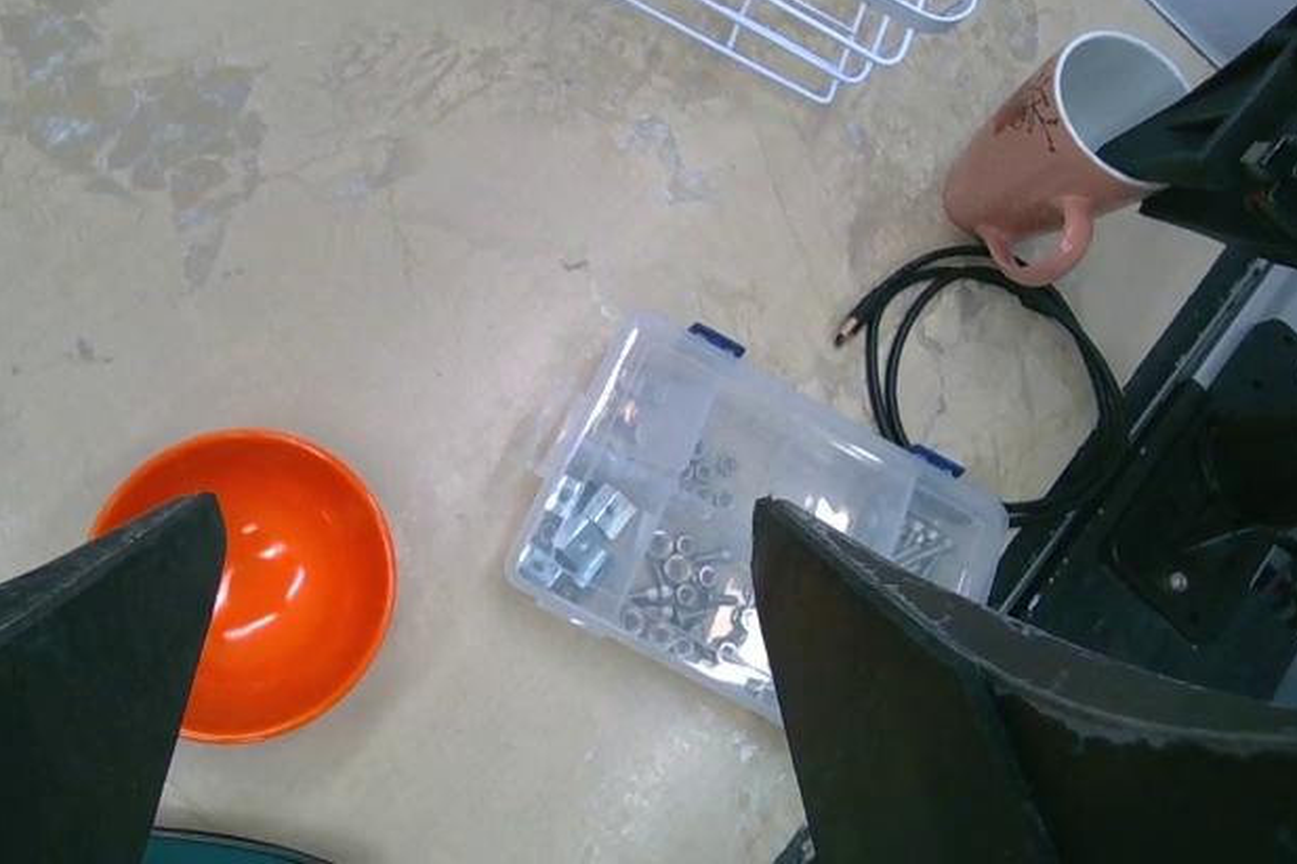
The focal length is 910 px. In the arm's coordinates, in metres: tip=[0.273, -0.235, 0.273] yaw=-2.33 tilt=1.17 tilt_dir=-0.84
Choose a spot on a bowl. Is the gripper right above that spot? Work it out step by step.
Bowl: pixel (278, 570)
Where the gripper would land: (400, 610)
Error right in the picture ≈ -0.050 m
Error up in the picture ≈ 0.013 m
Picture right, in the arm's axes = (cos(yaw), sin(yaw)) = (cos(-2.33), sin(-2.33)) = (-0.688, -0.725)
Picture up, in the arm's axes = (-sin(yaw), cos(yaw)) = (0.725, -0.688)
Move = error right × picture right + error up × picture up = -0.050 × (-0.688, -0.725) + 0.013 × (0.725, -0.688) = (0.044, 0.027) m
Goal = tip + move = (0.273, -0.235) + (0.044, 0.027) = (0.317, -0.208) m
Length of the move = √(0.044² + 0.027²) = 0.052 m
Lined up (within 0.02 m)? 0.052 ≥ 0.02, so no
